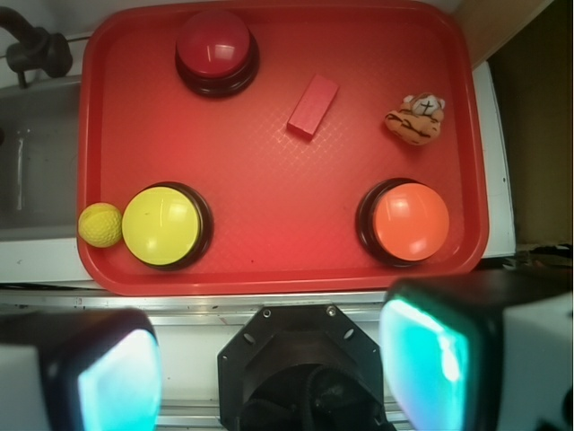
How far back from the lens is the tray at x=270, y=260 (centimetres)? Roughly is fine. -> 29
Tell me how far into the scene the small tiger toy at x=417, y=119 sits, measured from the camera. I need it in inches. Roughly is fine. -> 11
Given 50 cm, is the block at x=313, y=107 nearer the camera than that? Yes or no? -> Yes.
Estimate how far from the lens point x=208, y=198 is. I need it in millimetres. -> 288
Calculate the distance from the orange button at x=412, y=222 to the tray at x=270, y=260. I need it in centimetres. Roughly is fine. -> 13
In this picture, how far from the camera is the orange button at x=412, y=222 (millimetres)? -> 256
